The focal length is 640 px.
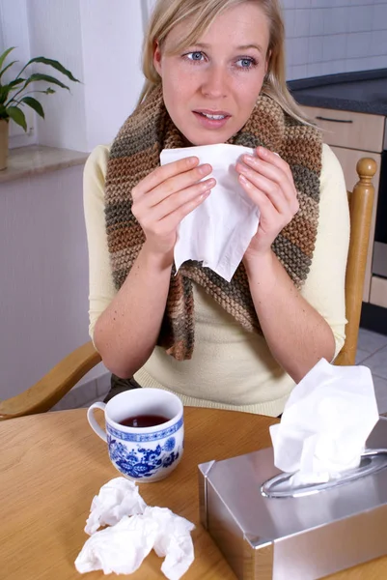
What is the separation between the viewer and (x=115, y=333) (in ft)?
3.37

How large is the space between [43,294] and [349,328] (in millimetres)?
1000

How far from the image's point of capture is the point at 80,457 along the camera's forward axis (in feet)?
2.58

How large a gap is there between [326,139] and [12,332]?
55.6 inches

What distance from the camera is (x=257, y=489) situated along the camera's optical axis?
0.61 metres

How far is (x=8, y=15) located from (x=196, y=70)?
108 centimetres

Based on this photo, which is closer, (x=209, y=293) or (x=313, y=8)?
(x=209, y=293)

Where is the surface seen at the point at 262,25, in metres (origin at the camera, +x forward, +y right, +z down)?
(0.95, 0.10, -0.39)

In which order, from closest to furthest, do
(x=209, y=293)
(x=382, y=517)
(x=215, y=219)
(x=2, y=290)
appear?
1. (x=382, y=517)
2. (x=215, y=219)
3. (x=209, y=293)
4. (x=2, y=290)

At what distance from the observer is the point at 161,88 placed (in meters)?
1.12

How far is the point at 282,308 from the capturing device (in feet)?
3.19

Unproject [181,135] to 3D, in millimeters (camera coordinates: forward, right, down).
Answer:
(1087, -20, -261)

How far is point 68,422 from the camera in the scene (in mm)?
860

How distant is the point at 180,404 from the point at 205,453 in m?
0.08

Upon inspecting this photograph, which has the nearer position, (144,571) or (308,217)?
(144,571)

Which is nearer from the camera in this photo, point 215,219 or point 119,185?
point 215,219

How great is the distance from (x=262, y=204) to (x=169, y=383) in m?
0.46

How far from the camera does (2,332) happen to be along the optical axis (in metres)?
1.79

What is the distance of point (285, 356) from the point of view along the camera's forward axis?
3.29 feet

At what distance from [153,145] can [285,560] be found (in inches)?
27.8

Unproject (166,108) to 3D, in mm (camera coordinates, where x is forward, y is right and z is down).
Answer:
(1075, -45, -304)

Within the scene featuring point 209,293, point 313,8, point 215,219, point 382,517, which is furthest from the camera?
point 313,8

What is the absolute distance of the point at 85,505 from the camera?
2.30ft
